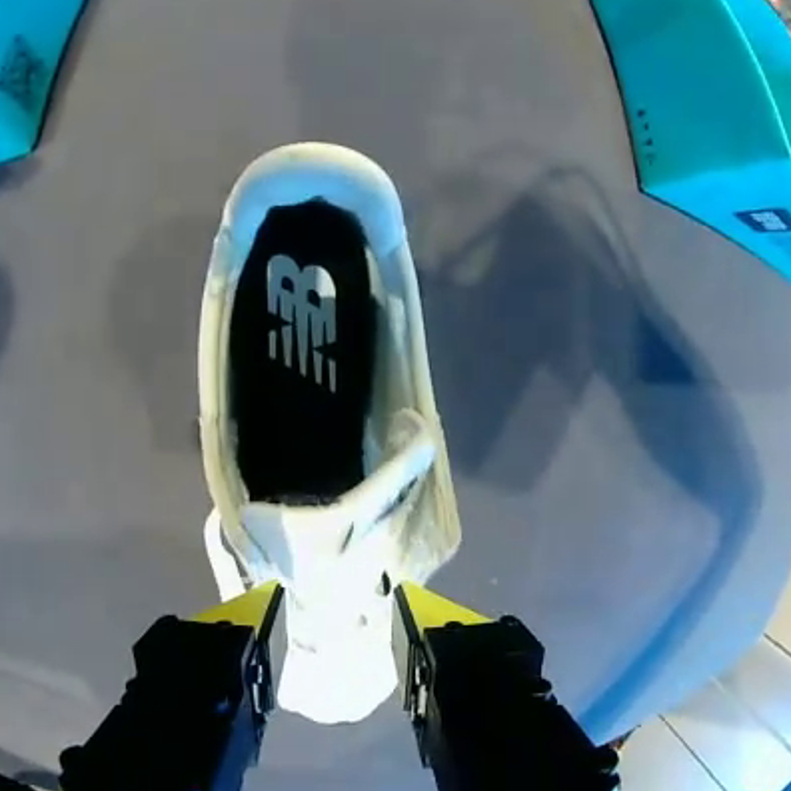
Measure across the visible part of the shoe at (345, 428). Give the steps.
Real span: about 7.5 cm
Opposite edges: (202, 454), (436, 413)
Span in the image = sqrt((436 - 202)^2 + (454 - 413)^2) = 238 px
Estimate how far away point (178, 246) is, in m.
0.19
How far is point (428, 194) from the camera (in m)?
0.20
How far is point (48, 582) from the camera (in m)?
0.22
